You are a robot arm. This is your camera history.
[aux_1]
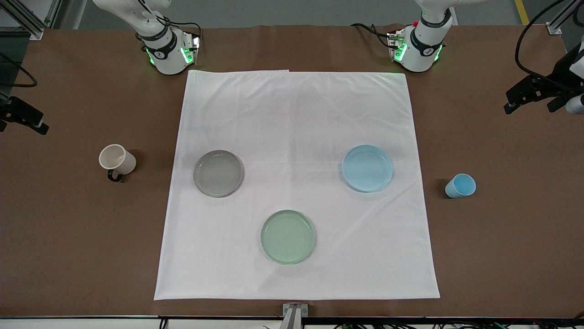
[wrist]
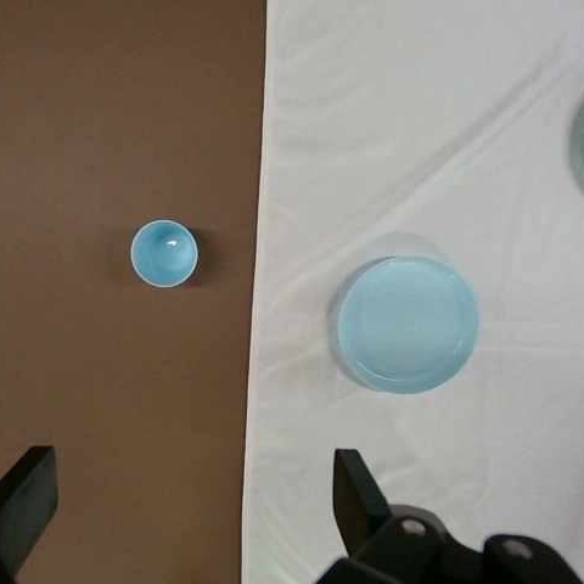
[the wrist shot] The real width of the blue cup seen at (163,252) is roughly eighty-seven millimetres.
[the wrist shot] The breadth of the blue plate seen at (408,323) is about one hundred ninety-one millimetres.
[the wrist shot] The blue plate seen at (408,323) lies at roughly six hundred twenty-eight millimetres from the camera.
